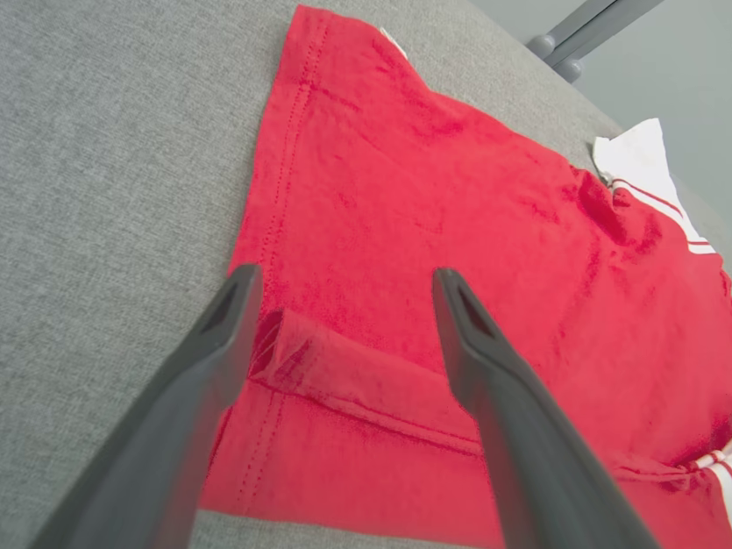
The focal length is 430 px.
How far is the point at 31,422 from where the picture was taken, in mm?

Around 123 millimetres.

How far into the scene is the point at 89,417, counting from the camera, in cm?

Around 13.1 centimetres.

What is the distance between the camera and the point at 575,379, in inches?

Around 9.6 inches.

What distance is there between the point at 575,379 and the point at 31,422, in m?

Around 0.249 metres.

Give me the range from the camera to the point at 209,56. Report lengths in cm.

Around 18.2 centimetres.

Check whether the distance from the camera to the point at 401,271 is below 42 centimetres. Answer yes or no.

Yes.

